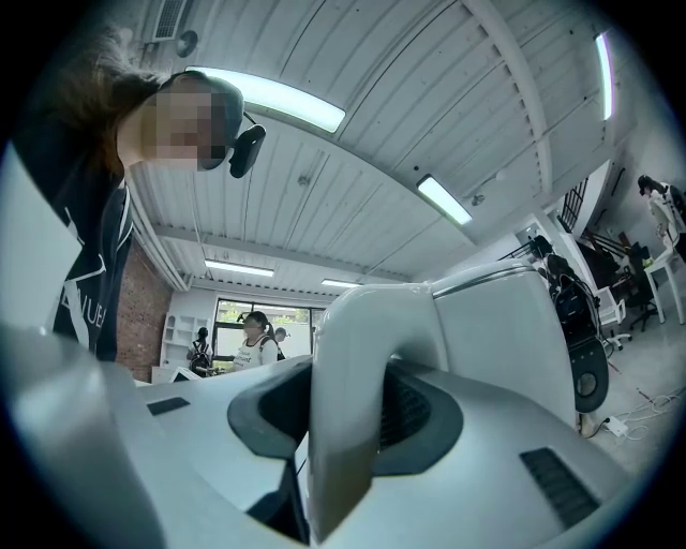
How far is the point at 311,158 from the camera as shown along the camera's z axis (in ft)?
4.841

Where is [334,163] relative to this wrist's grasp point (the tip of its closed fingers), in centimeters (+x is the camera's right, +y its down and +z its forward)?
(-11.9, -128.7, 145.2)

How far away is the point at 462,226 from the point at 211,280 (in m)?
5.774

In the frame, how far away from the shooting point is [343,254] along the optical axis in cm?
314.1

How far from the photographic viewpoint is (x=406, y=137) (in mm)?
1332

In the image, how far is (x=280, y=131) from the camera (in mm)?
1060

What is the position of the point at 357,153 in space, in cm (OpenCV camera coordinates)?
(11.7, -131.0, 148.7)

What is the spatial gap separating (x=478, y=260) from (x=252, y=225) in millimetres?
5029

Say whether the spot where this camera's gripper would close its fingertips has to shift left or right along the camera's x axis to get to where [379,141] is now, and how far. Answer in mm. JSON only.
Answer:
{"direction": "right", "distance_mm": 353}

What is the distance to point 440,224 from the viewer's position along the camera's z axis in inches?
93.54

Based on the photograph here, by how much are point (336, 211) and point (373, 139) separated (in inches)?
41.42

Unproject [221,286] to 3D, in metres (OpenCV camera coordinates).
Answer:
(-3.187, 0.274, 3.511)

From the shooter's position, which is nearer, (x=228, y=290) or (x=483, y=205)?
(x=483, y=205)

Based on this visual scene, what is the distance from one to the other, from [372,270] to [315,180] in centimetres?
225.4

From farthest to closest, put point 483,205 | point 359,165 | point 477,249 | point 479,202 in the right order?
point 477,249, point 483,205, point 479,202, point 359,165

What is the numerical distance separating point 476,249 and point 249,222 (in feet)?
14.499

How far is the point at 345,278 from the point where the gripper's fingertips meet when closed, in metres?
3.954

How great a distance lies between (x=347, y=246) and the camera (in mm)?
2909

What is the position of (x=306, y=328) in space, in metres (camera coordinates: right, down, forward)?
(-1.174, 1.527, 4.489)

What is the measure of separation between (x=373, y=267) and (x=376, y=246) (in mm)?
758

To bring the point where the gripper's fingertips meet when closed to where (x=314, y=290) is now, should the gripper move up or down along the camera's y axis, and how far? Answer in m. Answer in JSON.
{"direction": "down", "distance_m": 0.348}

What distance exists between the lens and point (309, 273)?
12.109 feet

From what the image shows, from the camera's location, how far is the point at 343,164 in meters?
1.583

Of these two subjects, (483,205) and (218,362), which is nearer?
(483,205)

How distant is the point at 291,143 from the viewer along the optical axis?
1295mm

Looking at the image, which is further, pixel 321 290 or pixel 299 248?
pixel 321 290

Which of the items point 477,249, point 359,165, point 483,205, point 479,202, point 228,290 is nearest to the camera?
point 359,165
